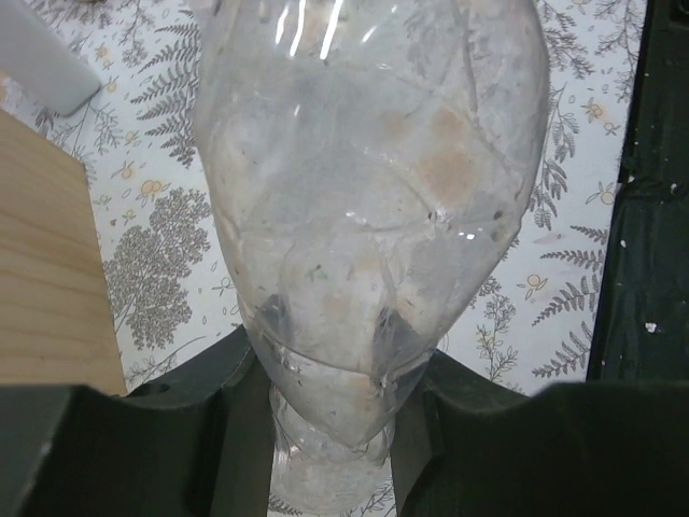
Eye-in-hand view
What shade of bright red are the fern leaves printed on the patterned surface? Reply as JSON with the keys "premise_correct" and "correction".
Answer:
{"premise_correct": false, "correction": "The printed fern leaves are grey, not bright red."}
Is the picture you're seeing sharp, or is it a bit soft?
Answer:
It is a bit soft and hazy, though the main shapes are still clear.
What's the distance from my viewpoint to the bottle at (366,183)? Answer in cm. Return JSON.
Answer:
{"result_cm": 6.7}
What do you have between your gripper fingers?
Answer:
A clear, crumpled plastic bottle
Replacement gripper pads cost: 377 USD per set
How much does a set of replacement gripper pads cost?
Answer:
377 USD per set
